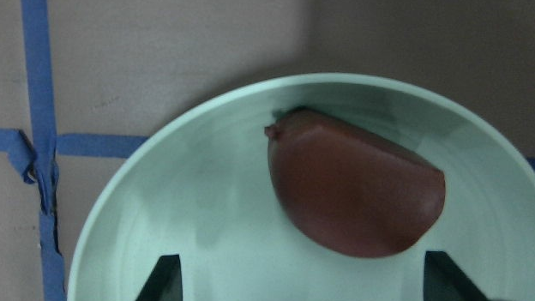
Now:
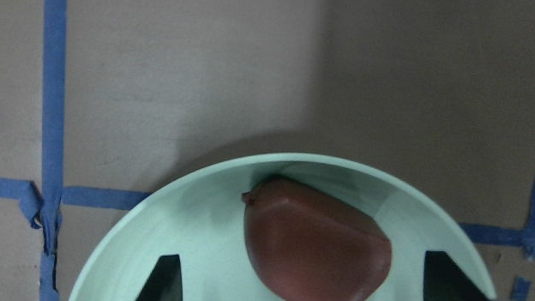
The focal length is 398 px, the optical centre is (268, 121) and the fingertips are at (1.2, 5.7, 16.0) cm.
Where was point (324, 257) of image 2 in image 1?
[366, 193]
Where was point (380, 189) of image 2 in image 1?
[421, 117]
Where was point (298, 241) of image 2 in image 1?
[335, 175]
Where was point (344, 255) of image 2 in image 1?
[387, 190]
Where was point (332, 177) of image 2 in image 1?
[366, 107]
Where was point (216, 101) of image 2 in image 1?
[226, 25]
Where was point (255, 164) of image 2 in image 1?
[276, 89]
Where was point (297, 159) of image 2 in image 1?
[325, 81]
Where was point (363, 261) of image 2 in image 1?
[411, 197]
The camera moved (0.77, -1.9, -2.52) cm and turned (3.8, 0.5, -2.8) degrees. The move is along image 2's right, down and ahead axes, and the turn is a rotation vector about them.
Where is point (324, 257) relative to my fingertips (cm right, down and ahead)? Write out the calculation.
Match in image 1: (366, 193)
Lens distortion: small
Corrected for the turn = (366, 193) rotated by (-3.8, -0.5, 2.8) degrees = (359, 225)
Parallax in x = 359 − 324 = 35 px
Pixels from centre = 359 − 268 = 91 px
Depth = (focal length × move right − pixels from centre × move ahead) ÷ parallax = (398 × 0.77 − 91 × (-2.52)) ÷ 35 = (306.46 − (-229.32)) ÷ 35 = 535.78 ÷ 35 = 15.3 cm
Right of the camera = (x − centre x) × depth ÷ focal length = (324 − 268) × 15.3 ÷ 398 = 2.2 cm
Down from the camera = (y − centre y) × depth ÷ focal length = (257 − 121) × 15.3 ÷ 398 = 5.2 cm
From the fingertips = (right, down, depth) − fingertips = (2.2, 5.2, 15.3) − (1.2, 5.7, 16.0) = (1.0, -0.5, -0.7) cm
Between the fingers? yes
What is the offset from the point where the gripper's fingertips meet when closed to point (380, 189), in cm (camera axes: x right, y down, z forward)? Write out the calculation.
Match in image 1: (421, 117)
Lens distortion: small
Corrected for the turn = (421, 117) rotated by (-3.8, -0.5, 2.8) degrees = (417, 151)
Parallax in y = 151 − 189 = -38 px
Pixels from centre = 151 − 121 = 30 px
Depth = (focal length × move down − pixels from centre × move ahead) ÷ parallax = (398 × (-1.9) − 30 × (-2.52)) ÷ (-38) = (-756.2 − (-75.6)) ÷ (-38) = -680.6 ÷ (-38) = 17.9 cm
Right of the camera = (x − centre x) × depth ÷ focal length = (380 − 268) × 17.9 ÷ 398 = 5.0 cm
Down from the camera = (y − centre y) × depth ÷ focal length = (189 − 121) × 17.9 ÷ 398 = 3.1 cm
From the fingertips = (right, down, depth) − fingertips = (5.0, 3.1, 17.9) − (1.2, 5.7, 16.0) = (3.8, -2.6, 1.9) cm
Between the fingers? no
